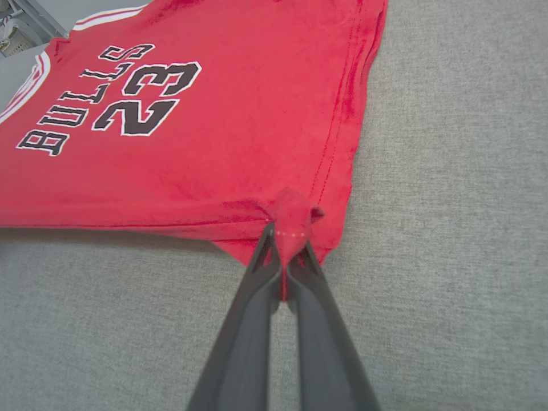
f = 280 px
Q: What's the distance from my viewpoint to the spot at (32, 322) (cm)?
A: I'd estimate 19.2 cm.
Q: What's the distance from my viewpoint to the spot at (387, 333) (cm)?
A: I'd estimate 13.0 cm.
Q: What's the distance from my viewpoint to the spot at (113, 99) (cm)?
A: I'd estimate 23.4 cm.
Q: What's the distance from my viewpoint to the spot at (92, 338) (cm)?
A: I'd estimate 17.2 cm.
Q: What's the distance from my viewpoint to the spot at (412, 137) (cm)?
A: I'd estimate 16.1 cm.
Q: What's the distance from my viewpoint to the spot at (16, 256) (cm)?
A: I'd estimate 22.1 cm.
